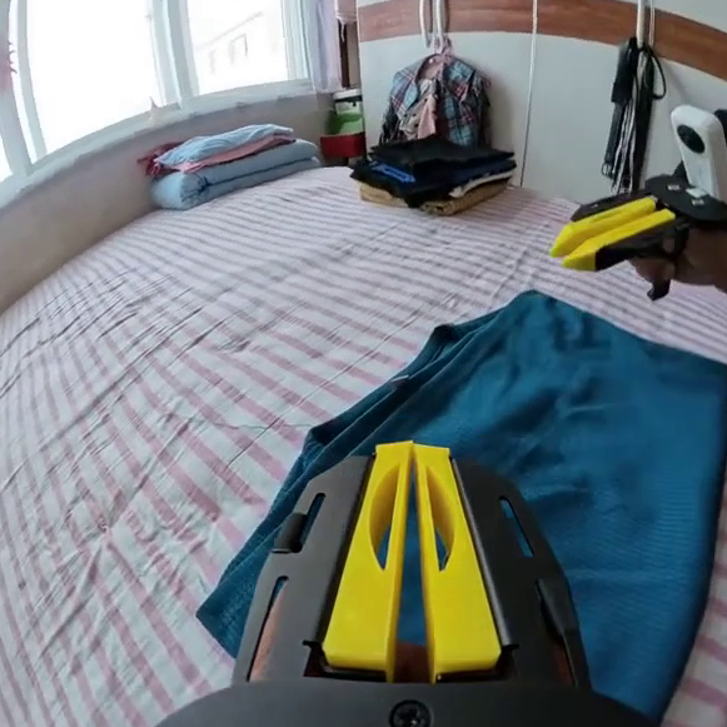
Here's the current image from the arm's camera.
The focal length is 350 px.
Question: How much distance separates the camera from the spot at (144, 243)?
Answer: Roughly 43.2 inches.

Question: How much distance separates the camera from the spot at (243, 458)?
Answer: Roughly 14.1 inches.

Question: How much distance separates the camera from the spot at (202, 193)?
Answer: Roughly 52.9 inches.

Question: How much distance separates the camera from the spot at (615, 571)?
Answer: Roughly 7.9 inches.

